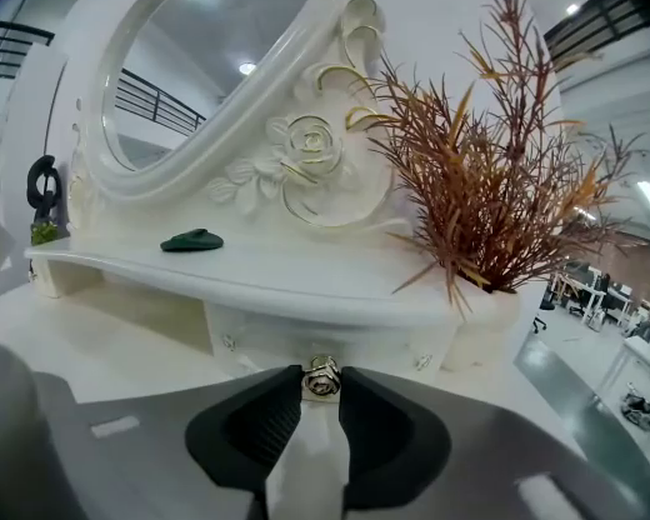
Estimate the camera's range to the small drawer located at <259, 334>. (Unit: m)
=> Maybe 0.105 metres.
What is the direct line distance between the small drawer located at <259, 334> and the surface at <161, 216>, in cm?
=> It comes to 23.6 centimetres.
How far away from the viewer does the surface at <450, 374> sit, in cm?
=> Looks like 13.7 centimetres.
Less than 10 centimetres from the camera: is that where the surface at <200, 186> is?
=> nope
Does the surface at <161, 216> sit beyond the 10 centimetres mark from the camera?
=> yep
